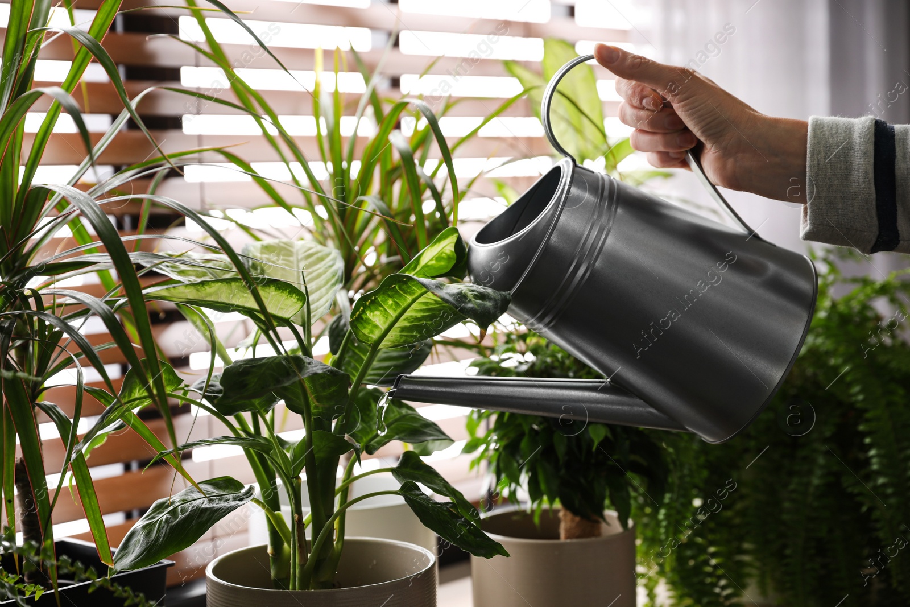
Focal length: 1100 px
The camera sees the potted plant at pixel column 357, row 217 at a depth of 103.7 centimetres.
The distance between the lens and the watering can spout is 71.7 centimetres.
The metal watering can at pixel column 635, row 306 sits 70.4 centimetres from the camera.
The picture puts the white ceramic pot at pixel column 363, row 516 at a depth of 95.3 centimetres.
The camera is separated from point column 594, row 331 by 71.2 centimetres.
